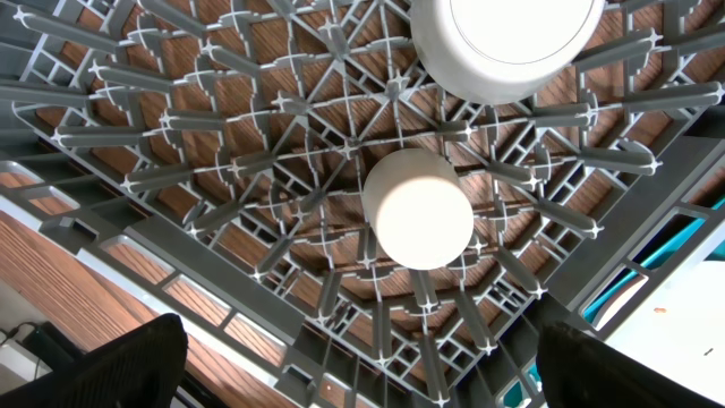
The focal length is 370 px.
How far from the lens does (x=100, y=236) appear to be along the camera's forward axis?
0.265 meters

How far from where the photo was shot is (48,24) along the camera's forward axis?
0.780 feet

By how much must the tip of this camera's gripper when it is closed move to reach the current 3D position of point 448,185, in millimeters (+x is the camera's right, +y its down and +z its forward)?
(48, -45, 112)

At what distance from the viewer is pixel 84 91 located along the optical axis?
0.310 m

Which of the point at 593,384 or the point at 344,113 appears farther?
the point at 344,113

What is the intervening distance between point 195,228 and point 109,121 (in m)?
0.161

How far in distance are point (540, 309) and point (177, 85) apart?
0.362 meters

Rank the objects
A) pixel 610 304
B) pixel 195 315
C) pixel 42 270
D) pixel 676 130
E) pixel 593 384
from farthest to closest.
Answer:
pixel 42 270
pixel 610 304
pixel 676 130
pixel 195 315
pixel 593 384

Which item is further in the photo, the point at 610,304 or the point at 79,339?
the point at 79,339

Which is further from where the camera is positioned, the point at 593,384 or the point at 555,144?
the point at 555,144

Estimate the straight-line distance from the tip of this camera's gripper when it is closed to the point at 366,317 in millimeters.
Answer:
256

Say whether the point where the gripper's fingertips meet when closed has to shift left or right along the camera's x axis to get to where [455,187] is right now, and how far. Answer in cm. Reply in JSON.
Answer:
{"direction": "right", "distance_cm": 5.3}

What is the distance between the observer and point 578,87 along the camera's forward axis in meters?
0.291

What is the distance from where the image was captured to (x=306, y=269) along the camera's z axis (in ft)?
1.091

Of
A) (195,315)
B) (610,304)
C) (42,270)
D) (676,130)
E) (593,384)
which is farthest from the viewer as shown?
(42,270)

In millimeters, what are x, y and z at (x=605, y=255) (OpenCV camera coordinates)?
(187, 39, 283)

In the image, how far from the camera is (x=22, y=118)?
30.8 centimetres

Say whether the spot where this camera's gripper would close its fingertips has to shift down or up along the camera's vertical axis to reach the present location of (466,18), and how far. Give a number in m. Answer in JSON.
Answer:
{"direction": "up", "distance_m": 0.141}

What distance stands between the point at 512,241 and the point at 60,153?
402 mm

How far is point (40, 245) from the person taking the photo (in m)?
0.356

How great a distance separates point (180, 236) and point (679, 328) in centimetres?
45.5

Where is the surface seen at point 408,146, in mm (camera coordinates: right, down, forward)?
(37, -49, 307)

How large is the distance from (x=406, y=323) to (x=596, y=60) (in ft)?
0.861

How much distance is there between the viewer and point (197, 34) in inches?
11.39

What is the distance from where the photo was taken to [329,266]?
0.340 m

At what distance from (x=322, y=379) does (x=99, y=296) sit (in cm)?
24.8

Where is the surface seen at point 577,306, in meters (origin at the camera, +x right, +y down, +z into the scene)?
(0.164, 0.078, 0.281)
